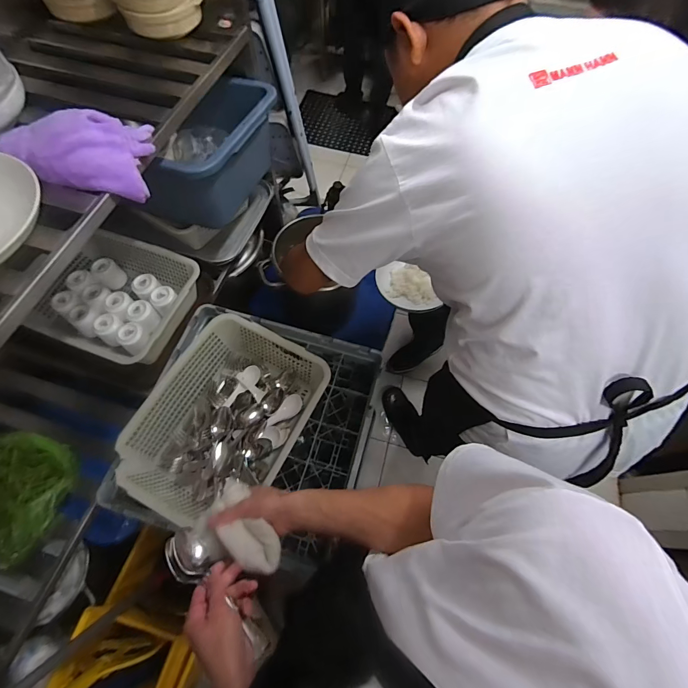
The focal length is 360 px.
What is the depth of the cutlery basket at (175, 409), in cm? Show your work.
Endpoints: (275, 333), (159, 515)
Actual span ≈ 45.8 cm
Apparent span = √((275 − 159)² + (515 − 333)²) = 216 px
Depth = focal length × actual span / apparent span = 360 × 45.8 / 216 = 76.3 cm
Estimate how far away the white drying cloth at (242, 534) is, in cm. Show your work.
Endpoints: (224, 487), (275, 572)
Actual span ≈ 15.3 cm
Apparent span = √((275 − 224)² + (572 − 487)²) = 99 px
Depth = focal length × actual span / apparent span = 360 × 15.3 / 99 = 55.6 cm
